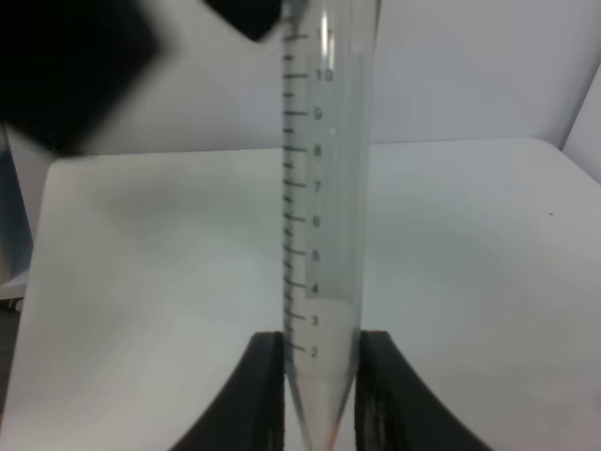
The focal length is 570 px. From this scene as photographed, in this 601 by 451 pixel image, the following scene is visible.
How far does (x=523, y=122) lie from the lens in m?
0.693

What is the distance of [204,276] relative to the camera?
17.72 inches

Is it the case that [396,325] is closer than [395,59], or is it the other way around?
[396,325]

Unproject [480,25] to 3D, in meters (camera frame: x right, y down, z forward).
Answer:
(0.183, -0.207, 0.596)

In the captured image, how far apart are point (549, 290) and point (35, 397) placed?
39.4 centimetres

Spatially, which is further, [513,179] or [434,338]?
[513,179]

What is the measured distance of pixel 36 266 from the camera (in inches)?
17.31

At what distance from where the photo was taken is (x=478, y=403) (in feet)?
1.256

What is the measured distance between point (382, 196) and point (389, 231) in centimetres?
5.6

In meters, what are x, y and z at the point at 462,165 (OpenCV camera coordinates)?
(0.176, -0.067, 0.633)

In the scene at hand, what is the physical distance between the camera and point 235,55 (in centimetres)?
57.2

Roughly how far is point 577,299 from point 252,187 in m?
0.304

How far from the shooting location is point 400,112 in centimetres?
64.4

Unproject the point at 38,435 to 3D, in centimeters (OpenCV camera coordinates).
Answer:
(-15.2, 12.0, 33.2)

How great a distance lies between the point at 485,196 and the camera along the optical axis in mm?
586

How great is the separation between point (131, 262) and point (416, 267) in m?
0.234

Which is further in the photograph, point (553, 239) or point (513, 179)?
point (513, 179)

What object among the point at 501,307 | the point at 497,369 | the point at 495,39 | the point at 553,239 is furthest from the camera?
the point at 495,39

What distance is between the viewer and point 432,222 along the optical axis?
540 mm

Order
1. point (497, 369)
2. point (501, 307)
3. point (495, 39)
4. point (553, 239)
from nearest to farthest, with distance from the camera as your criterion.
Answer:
1. point (497, 369)
2. point (501, 307)
3. point (553, 239)
4. point (495, 39)

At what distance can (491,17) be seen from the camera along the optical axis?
0.593m

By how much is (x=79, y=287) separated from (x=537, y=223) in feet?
1.368

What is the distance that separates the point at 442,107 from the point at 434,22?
0.340 ft
